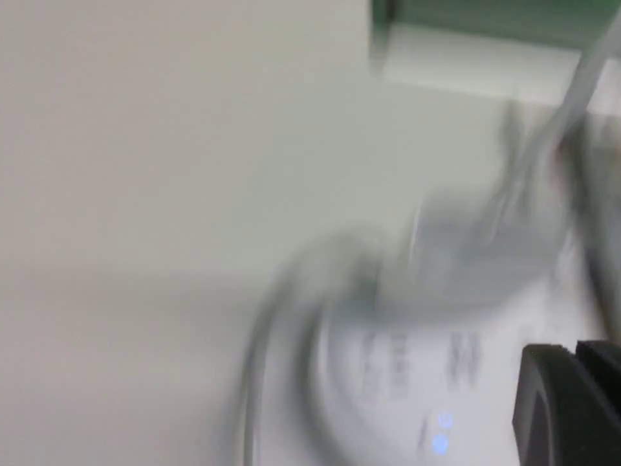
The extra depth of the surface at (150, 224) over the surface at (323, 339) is 7 cm.
